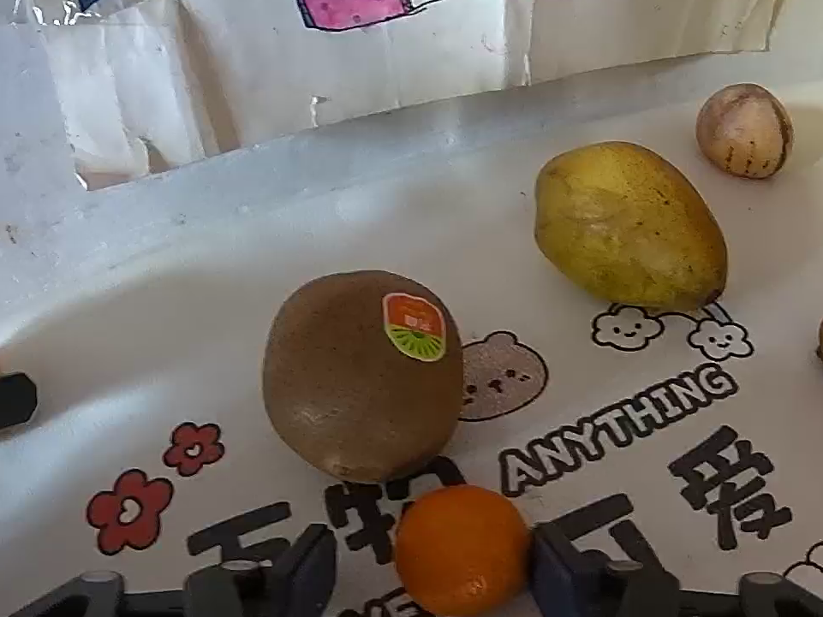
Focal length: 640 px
distance from the pale nut-like ball seen at (x=743, y=122) to the brown kiwi seen at (x=362, y=373) is roughly 21cm
The estimated width of the brown kiwi seen at (x=362, y=373) is 5cm.
In camera coordinates, the pale nut-like ball seen at (x=743, y=122) has a depth of 25cm.
